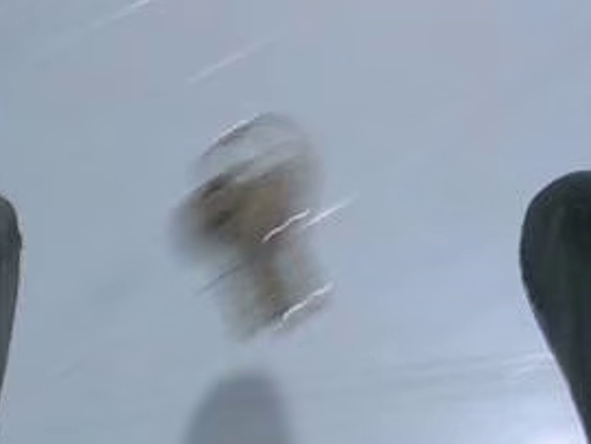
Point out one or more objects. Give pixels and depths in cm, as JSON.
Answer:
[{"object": "keys", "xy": [257, 217], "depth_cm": 19.7}]

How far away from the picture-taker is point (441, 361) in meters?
0.151

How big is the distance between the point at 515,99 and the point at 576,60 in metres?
0.023

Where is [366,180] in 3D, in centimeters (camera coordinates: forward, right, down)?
(20.0, 1.5, -0.9)

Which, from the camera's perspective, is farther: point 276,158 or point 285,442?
point 276,158

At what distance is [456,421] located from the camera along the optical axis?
0.139 meters

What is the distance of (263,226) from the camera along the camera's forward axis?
0.194 metres

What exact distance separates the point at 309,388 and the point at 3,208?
7.3 cm

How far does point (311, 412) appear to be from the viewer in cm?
14.9

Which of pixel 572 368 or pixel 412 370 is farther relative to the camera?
pixel 412 370

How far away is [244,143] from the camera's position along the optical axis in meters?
0.229

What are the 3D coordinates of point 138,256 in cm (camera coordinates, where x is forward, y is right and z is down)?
(19.7, -3.5, 0.8)

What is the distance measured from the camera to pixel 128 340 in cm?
17.7

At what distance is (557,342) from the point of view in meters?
0.103

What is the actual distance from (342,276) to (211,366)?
0.031m

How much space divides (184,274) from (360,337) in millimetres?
45

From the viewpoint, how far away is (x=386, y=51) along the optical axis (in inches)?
10.36
